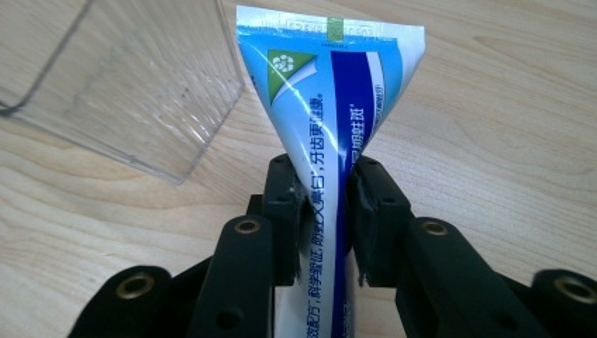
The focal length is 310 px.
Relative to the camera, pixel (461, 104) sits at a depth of 0.183 m.
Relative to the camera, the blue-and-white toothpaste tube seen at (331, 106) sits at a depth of 0.081 m.
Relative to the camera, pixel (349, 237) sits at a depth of 0.088 m.
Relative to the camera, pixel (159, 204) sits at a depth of 0.178 m.
